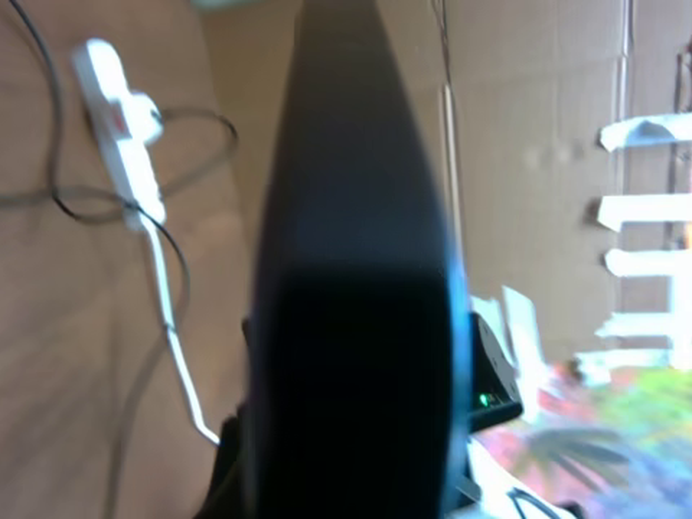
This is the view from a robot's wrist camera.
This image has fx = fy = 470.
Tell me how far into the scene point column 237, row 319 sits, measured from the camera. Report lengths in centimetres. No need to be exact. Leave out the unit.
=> 87
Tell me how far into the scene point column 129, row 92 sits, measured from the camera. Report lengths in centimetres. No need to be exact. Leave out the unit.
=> 57
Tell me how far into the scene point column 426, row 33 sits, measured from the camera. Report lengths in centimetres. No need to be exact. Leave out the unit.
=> 85
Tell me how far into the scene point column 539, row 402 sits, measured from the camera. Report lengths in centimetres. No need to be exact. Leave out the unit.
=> 107
